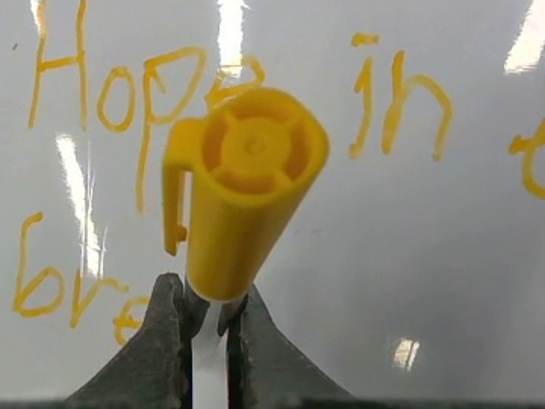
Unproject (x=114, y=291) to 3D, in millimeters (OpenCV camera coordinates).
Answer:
(-59, 32, 215)

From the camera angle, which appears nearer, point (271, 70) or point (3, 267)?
point (271, 70)

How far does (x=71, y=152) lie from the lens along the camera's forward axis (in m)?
0.212

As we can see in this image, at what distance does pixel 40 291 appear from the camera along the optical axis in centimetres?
22.5

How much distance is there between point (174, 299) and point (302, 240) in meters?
0.077

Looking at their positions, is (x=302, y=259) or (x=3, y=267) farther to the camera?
(x=3, y=267)

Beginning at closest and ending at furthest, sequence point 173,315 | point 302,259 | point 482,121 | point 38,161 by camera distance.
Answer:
point 173,315, point 482,121, point 302,259, point 38,161

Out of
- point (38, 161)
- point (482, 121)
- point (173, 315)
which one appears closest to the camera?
point (173, 315)

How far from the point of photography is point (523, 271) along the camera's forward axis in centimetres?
17.1

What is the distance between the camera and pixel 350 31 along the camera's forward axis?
0.177 m

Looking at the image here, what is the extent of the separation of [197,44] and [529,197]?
0.359 ft

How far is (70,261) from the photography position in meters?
0.219

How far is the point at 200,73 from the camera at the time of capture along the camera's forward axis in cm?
19.3

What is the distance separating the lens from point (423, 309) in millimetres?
181

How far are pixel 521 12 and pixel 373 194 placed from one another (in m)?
0.062

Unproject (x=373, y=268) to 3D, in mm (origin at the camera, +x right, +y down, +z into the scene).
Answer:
(31, 20, 185)

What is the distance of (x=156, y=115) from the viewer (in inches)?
7.86

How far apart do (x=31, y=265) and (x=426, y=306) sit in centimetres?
14.7

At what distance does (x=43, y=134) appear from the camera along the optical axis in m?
0.214

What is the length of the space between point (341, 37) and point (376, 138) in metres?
0.032

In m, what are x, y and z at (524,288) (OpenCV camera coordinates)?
(0.070, 0.024, 0.171)

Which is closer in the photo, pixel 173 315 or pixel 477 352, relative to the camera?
pixel 173 315
